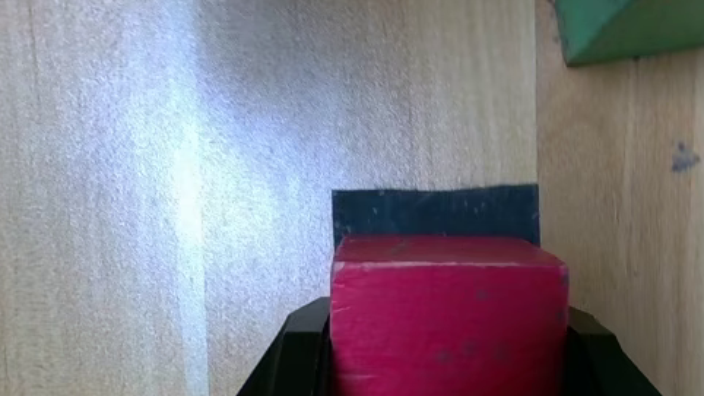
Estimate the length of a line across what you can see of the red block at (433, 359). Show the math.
Real span: about 4.0 cm
Opposite edges: (332, 359), (561, 359)
Span in pixels = 561 - 332 = 229 px
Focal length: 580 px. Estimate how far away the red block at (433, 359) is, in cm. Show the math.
Depth = focal length * real span / span in pixels = 580 * 4.0 / 229 = 10.1 cm
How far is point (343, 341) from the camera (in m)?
0.100
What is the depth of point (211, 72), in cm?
13.9
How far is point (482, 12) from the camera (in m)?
0.137
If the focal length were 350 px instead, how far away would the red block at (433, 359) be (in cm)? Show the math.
Depth = focal length * real span / span in pixels = 350 * 4.0 / 229 = 6.1 cm
